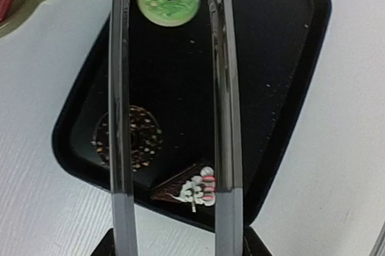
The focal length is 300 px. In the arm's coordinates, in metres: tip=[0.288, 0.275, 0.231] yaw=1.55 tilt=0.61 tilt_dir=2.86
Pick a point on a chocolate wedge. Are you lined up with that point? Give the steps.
Chocolate wedge: pixel (188, 186)
Going straight down, the gripper lands at: (144, 165)
Offset right in the picture: about 0.042 m
Offset up in the picture: about -0.022 m
Picture right, in the arm's axes = (cos(yaw), sin(yaw)) = (cos(1.55), sin(1.55)) = (0.021, 1.000)
Picture up, in the arm's axes = (-sin(yaw), cos(yaw)) = (-1.000, 0.021)
Move = offset right * picture right + offset up * picture up = 0.042 * (0.021, 1.000) + (-0.022) * (-1.000, 0.021) = (0.023, 0.042) m
Target = tip + move = (0.288, 0.275) + (0.023, 0.042) = (0.311, 0.317) m
Length of the move = sqrt(0.023^2 + 0.042^2) = 0.048 m
Lined up (within 0.02 m)? 0.048 >= 0.02, so no
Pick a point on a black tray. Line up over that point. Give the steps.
Black tray: pixel (286, 51)
Going straight down, the gripper lands at: (144, 165)
Offset right in the picture: about 0.178 m
Offset up in the picture: about 0.129 m
Picture right, in the arm's axes = (cos(yaw), sin(yaw)) = (cos(1.55), sin(1.55)) = (0.021, 1.000)
Picture up, in the arm's axes = (-sin(yaw), cos(yaw)) = (-1.000, 0.021)
Move = offset right * picture right + offset up * picture up = 0.178 * (0.021, 1.000) + 0.129 * (-1.000, 0.021) = (-0.125, 0.181) m
Target = tip + move = (0.288, 0.275) + (-0.125, 0.181) = (0.163, 0.456) m
Length of the move = sqrt((-0.125)^2 + 0.181^2) = 0.220 m
Lined up already (within 0.02 m)? 0.220 >= 0.02, so no
